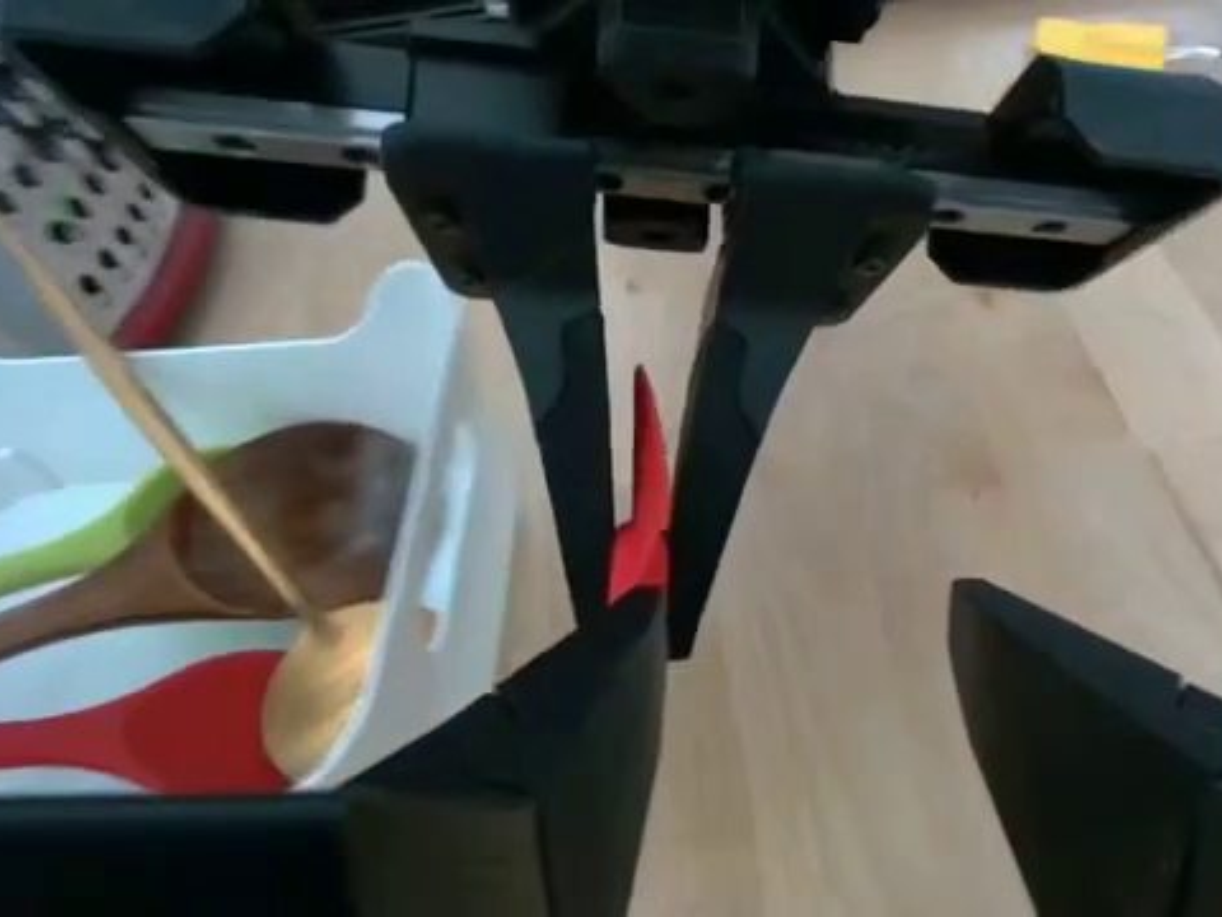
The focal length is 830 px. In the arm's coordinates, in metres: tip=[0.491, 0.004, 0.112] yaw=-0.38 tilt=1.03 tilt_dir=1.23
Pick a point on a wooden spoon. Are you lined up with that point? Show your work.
Wooden spoon: at (286, 510)
Where the gripper would land, going straight down: (802, 841)
Gap right in the picture ≈ -0.136 m
Gap up in the picture ≈ 0.079 m
Picture right, in the arm's axes = (cos(yaw), sin(yaw)) = (cos(-0.38), sin(-0.38)) = (0.929, -0.371)
Picture up, in the arm's axes = (-sin(yaw), cos(yaw)) = (0.371, 0.929)
Move = gap right * picture right + gap up * picture up = -0.136 * (0.929, -0.371) + 0.079 * (0.371, 0.929) = (-0.097, 0.124) m
Target = tip + move = (0.491, 0.004) + (-0.097, 0.124) = (0.394, 0.128) m
Distance to move = sqrt((-0.097)^2 + 0.124^2) = 0.157 m
Lined up (within 0.02 m)? 0.157 >= 0.02, so no
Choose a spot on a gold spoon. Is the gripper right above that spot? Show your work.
Gold spoon: at (322, 701)
Where the gripper would land, going straight down: (802, 841)
Gap right in the picture ≈ -0.113 m
Gap up in the picture ≈ 0.027 m
Picture right, in the arm's axes = (cos(yaw), sin(yaw)) = (cos(-0.38), sin(-0.38)) = (0.929, -0.371)
Picture up, in the arm's axes = (-sin(yaw), cos(yaw)) = (0.371, 0.929)
Move = gap right * picture right + gap up * picture up = -0.113 * (0.929, -0.371) + 0.027 * (0.371, 0.929) = (-0.095, 0.067) m
Target = tip + move = (0.491, 0.004) + (-0.095, 0.067) = (0.396, 0.071) m
Distance to move = sqrt((-0.095)^2 + 0.067^2) = 0.116 m
Lined up (within 0.02 m)? 0.116 >= 0.02, so no
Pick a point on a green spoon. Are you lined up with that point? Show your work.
Green spoon: at (26, 574)
Where the gripper would land, going straight down: (802, 841)
Gap right in the picture ≈ -0.187 m
Gap up in the picture ≈ 0.052 m
Picture right, in the arm's axes = (cos(yaw), sin(yaw)) = (cos(-0.38), sin(-0.38)) = (0.929, -0.371)
Picture up, in the arm's axes = (-sin(yaw), cos(yaw)) = (0.371, 0.929)
Move = gap right * picture right + gap up * picture up = -0.187 * (0.929, -0.371) + 0.052 * (0.371, 0.929) = (-0.154, 0.118) m
Target = tip + move = (0.491, 0.004) + (-0.154, 0.118) = (0.337, 0.122) m
Distance to move = sqrt((-0.154)^2 + 0.118^2) = 0.194 m
Lined up (within 0.02 m)? 0.194 >= 0.02, so no
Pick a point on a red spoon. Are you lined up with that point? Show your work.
Red spoon: at (80, 727)
Where the gripper would land, going straight down: (802, 841)
Gap right in the picture ≈ -0.157 m
Gap up in the picture ≈ 0.015 m
Picture right, in the arm's axes = (cos(yaw), sin(yaw)) = (cos(-0.38), sin(-0.38)) = (0.929, -0.371)
Picture up, in the arm's axes = (-sin(yaw), cos(yaw)) = (0.371, 0.929)
Move = gap right * picture right + gap up * picture up = -0.157 * (0.929, -0.371) + 0.015 * (0.371, 0.929) = (-0.140, 0.072) m
Target = tip + move = (0.491, 0.004) + (-0.140, 0.072) = (0.351, 0.076) m
Distance to move = sqrt((-0.140)^2 + 0.072^2) = 0.157 m
Lined up (within 0.02 m)? 0.157 >= 0.02, so no
